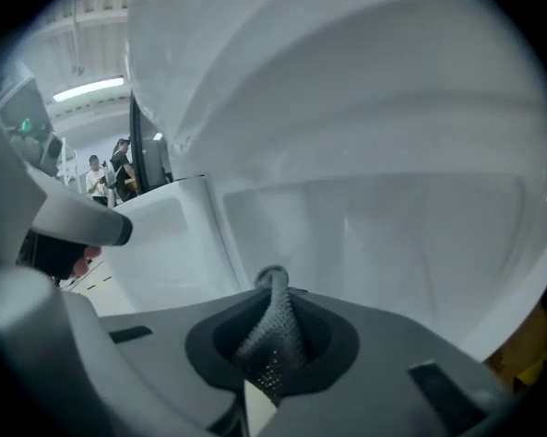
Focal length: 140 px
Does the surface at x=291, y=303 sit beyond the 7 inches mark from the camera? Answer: No.
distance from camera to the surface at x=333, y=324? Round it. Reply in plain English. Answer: The surface at x=333, y=324 is at a depth of 2 inches.
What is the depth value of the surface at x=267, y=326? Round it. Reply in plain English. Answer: The distance between the lens and the surface at x=267, y=326 is 3 inches.
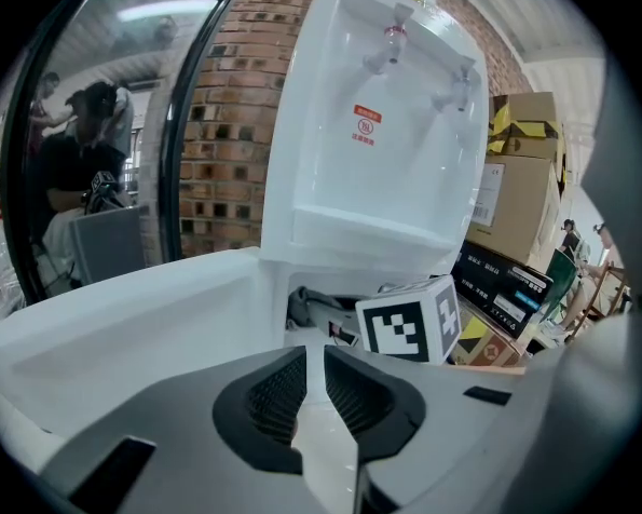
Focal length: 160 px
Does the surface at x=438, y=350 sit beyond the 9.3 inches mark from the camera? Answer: No.
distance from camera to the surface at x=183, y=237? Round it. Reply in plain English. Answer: The surface at x=183, y=237 is at a depth of 16 inches.
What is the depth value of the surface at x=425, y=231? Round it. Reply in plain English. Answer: The distance between the lens and the surface at x=425, y=231 is 8 inches.
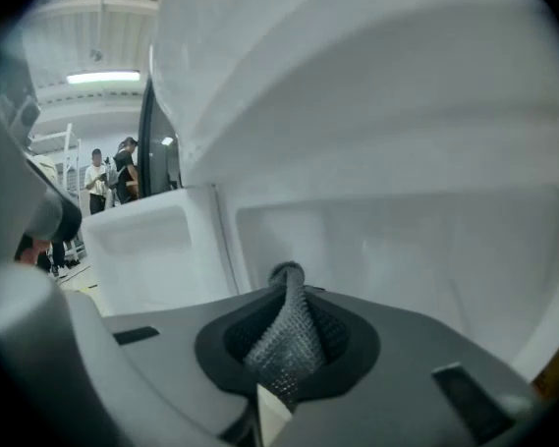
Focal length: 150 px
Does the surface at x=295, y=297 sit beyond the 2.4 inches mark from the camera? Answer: Yes.
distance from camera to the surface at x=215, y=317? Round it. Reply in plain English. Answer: The surface at x=215, y=317 is at a depth of 2 inches.
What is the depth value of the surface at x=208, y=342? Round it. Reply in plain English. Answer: The distance between the lens and the surface at x=208, y=342 is 2 inches.
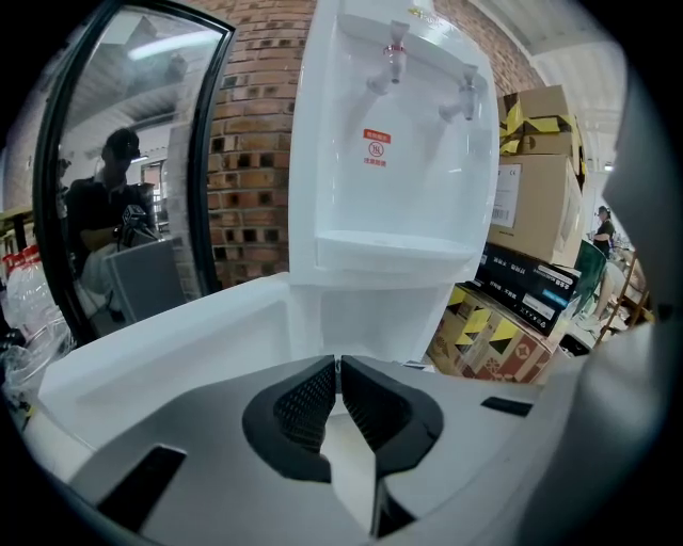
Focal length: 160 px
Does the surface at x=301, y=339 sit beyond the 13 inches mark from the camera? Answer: No.
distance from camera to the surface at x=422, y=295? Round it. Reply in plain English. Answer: The surface at x=422, y=295 is at a depth of 10 inches.
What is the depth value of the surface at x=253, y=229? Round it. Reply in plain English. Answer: The distance between the lens and the surface at x=253, y=229 is 17 inches.
